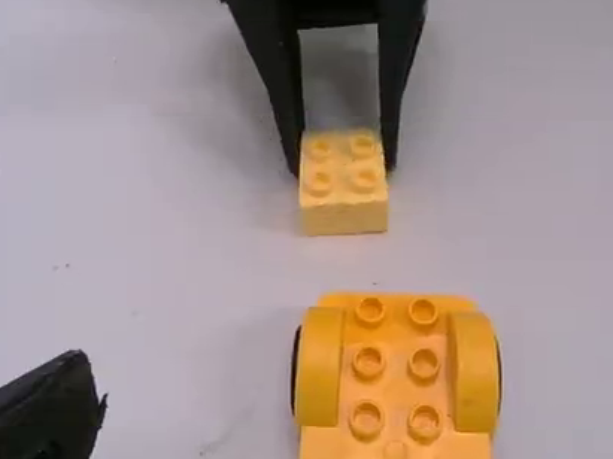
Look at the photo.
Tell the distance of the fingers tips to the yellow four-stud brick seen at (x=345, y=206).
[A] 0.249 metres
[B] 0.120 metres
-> [B] 0.120 metres
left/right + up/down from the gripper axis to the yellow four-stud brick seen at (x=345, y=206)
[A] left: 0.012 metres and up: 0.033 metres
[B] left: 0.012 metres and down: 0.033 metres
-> [B] left: 0.012 metres and down: 0.033 metres
